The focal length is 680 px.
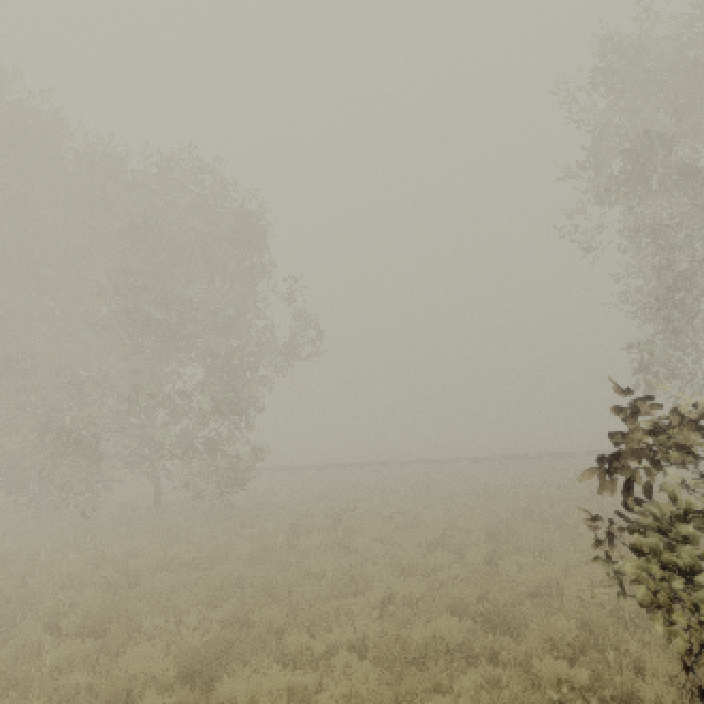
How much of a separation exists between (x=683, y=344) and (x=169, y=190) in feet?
60.6

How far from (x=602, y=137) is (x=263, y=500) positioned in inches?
663

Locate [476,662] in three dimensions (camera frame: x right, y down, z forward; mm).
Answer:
(1691, 4096, 8892)

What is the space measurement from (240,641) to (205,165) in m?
17.0

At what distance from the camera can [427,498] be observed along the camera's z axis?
23.7 metres

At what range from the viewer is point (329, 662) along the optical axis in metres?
8.73

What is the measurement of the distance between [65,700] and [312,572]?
21.4ft

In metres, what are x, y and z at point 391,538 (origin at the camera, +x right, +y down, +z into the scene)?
(1.10, 4.68, 17.22)

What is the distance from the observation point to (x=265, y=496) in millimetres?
27810

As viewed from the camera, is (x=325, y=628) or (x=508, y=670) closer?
(x=508, y=670)

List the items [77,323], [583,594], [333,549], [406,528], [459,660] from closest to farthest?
[459,660], [583,594], [333,549], [406,528], [77,323]

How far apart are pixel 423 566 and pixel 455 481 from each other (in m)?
15.3

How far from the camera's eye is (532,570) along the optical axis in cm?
1253

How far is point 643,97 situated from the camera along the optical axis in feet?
68.1

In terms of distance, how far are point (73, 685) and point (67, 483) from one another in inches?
497

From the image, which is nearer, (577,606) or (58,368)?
(577,606)

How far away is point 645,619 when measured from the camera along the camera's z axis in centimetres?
936

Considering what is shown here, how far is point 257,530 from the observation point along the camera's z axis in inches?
743

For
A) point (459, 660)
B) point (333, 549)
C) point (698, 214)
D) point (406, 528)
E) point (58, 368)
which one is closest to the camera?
point (459, 660)

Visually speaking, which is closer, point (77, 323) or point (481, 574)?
point (481, 574)

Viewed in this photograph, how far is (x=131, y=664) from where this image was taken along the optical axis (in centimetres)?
858

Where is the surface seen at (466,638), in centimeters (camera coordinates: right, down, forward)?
(159, 388, 914)

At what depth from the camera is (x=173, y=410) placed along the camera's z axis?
22127 millimetres
